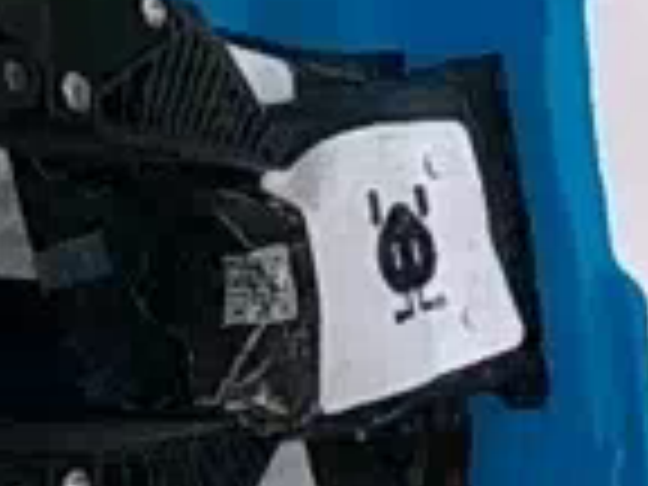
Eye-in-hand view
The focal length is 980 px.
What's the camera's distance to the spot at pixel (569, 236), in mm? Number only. 232
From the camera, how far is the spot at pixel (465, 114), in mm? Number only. 239
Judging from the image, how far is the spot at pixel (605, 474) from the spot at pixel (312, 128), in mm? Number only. 102
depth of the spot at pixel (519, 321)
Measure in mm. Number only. 233
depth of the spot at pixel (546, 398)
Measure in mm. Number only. 233
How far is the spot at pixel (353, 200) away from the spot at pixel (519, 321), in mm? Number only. 51
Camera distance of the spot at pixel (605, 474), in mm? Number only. 217
